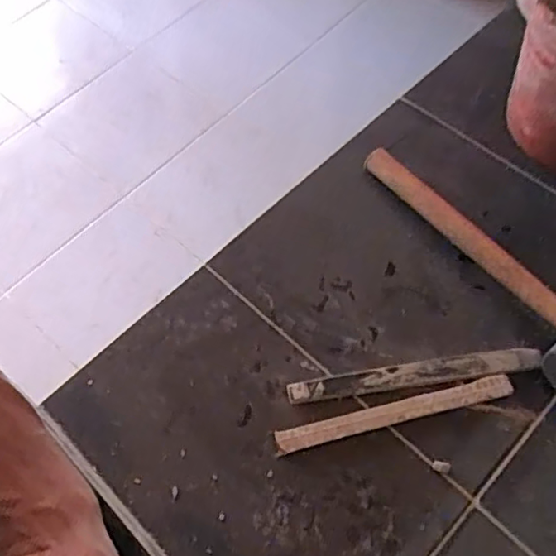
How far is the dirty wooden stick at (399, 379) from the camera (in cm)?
48.2
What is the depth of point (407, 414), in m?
0.47
